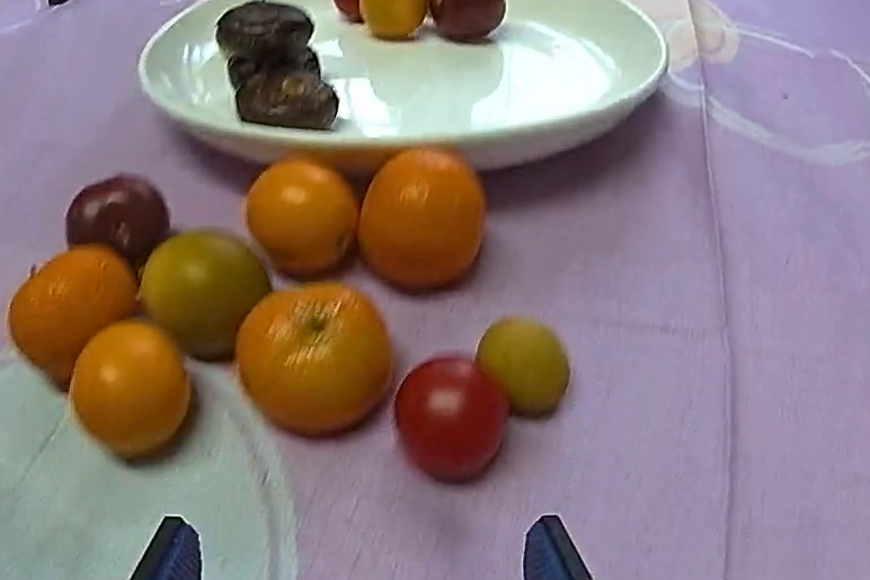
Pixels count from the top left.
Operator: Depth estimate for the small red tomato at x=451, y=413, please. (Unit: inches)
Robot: Roughly 6.7 inches.
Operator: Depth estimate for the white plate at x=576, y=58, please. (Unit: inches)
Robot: Roughly 12.7 inches.
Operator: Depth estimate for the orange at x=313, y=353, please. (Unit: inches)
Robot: Roughly 7.1 inches.
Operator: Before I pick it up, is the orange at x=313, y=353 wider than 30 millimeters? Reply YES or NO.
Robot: YES.
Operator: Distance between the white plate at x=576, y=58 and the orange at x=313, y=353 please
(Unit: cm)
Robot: Roughly 24.2 centimeters.
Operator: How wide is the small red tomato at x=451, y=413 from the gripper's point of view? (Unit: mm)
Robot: Roughly 31 millimeters.
